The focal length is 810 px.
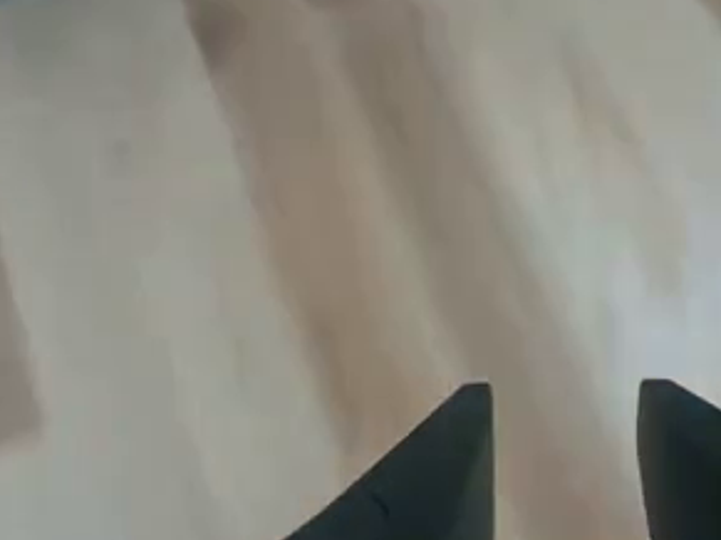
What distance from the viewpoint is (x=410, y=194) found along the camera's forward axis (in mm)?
283

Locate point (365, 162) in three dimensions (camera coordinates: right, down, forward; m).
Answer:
(0.003, -0.038, 0.290)

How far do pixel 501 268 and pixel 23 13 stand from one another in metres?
0.213

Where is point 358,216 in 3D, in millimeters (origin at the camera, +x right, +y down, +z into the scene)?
(0, -18, 285)

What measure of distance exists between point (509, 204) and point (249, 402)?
0.108 m

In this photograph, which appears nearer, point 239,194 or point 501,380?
point 501,380

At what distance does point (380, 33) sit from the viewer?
30.5 cm

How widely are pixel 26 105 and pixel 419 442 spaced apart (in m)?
0.282

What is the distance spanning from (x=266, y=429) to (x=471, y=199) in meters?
0.102

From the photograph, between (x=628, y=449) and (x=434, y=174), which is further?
(x=434, y=174)

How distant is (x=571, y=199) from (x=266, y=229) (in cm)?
10.5

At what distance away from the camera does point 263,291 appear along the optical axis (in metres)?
0.283

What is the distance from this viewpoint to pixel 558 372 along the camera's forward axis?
25.5cm

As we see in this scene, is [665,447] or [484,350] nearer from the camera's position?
[665,447]

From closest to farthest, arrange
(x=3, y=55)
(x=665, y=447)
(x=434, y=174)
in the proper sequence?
(x=665, y=447)
(x=434, y=174)
(x=3, y=55)

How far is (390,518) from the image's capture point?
0.069 meters

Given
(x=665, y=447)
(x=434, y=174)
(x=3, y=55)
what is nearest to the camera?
(x=665, y=447)

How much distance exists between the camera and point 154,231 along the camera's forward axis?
0.298 metres

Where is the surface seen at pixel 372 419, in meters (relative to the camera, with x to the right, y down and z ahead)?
(0.005, 0.048, 0.263)

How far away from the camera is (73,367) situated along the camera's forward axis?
0.945 ft

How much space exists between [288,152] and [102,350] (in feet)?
0.301

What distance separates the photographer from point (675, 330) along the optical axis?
0.251m

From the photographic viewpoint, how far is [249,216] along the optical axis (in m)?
0.293
